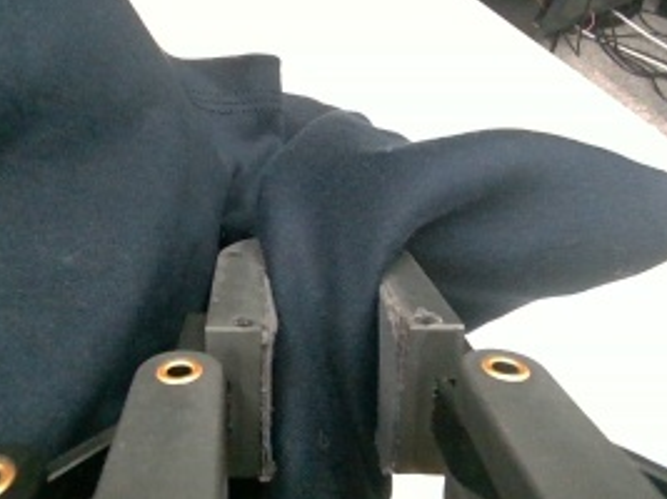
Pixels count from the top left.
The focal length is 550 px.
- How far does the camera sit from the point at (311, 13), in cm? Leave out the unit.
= 38.6
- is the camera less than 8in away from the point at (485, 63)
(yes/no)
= no
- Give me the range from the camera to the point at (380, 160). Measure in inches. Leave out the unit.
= 3.8
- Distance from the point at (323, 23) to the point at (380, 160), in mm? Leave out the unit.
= 321
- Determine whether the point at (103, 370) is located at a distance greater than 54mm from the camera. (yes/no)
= yes
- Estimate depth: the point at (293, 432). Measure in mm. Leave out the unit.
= 83
